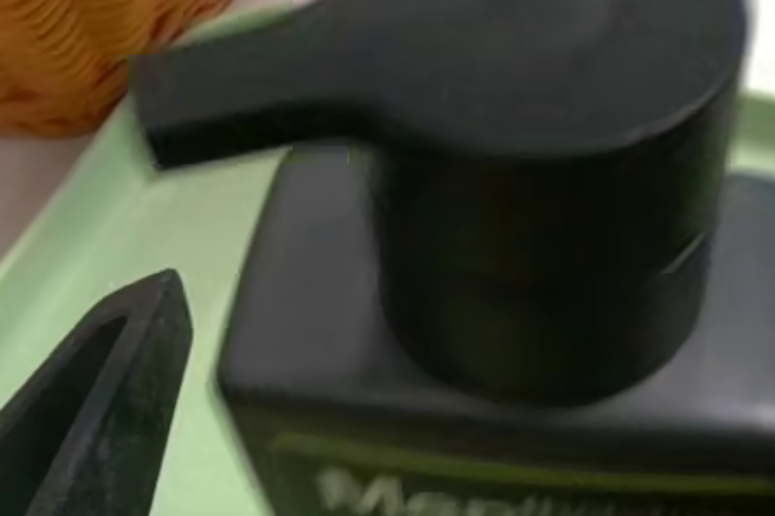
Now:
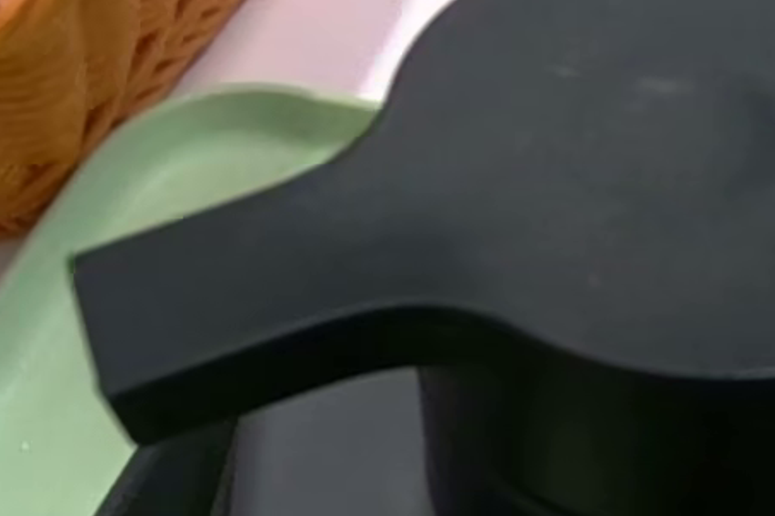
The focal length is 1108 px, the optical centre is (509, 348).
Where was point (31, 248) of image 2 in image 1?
[102, 140]
